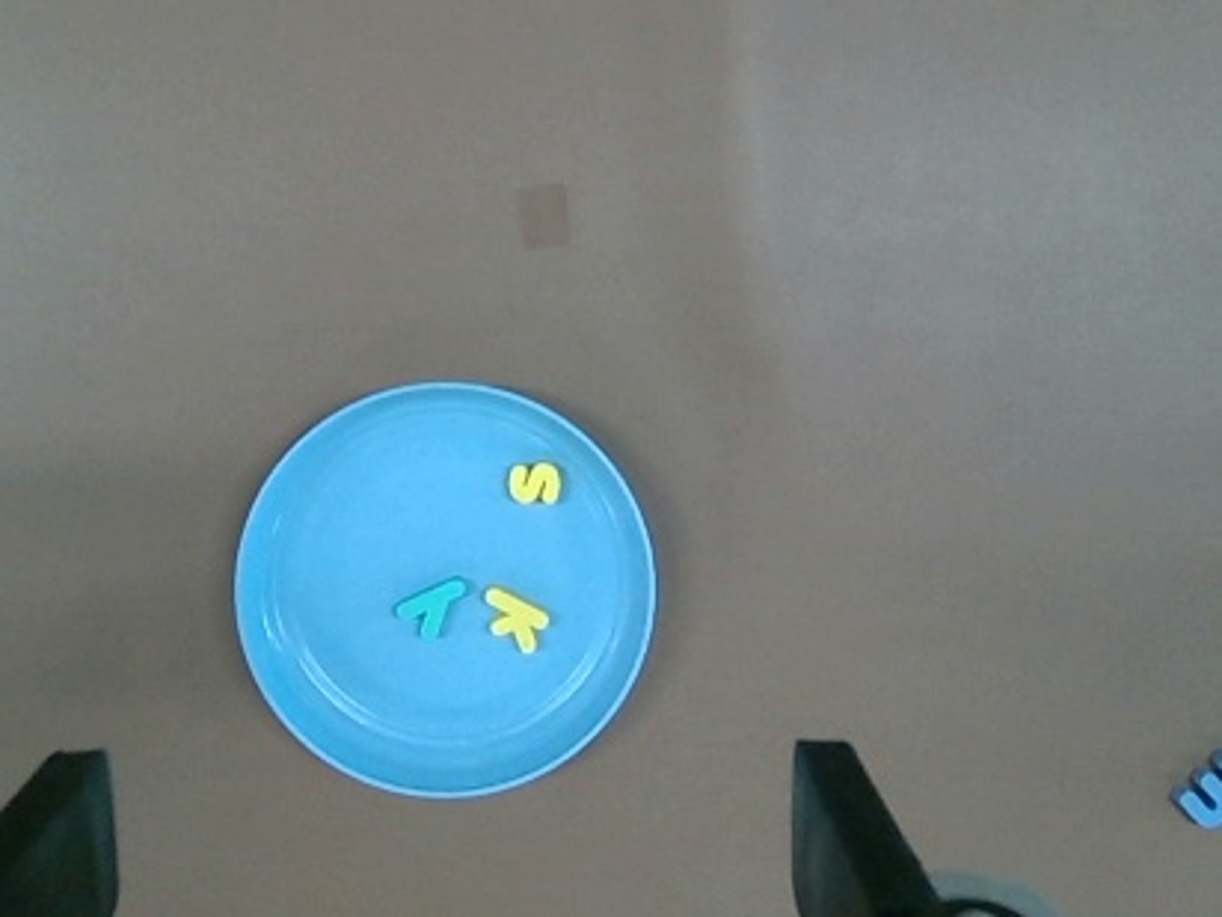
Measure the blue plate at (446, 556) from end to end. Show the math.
Actual size ≈ 19.9 cm
Edges: (235, 590), (654, 590)
Apparent size = 654 - 235 = 419 px
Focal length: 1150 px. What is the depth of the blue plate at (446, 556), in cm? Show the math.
Depth = focal length × actual size / apparent size = 1150 × 19.9 / 419 = 54.6 cm
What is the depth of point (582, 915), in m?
0.571
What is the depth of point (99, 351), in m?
0.563
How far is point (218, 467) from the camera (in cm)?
56.5
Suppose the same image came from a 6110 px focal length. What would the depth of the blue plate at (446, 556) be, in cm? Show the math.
Depth = focal length × actual size / apparent size = 6110 × 19.9 / 419 = 290.2 cm
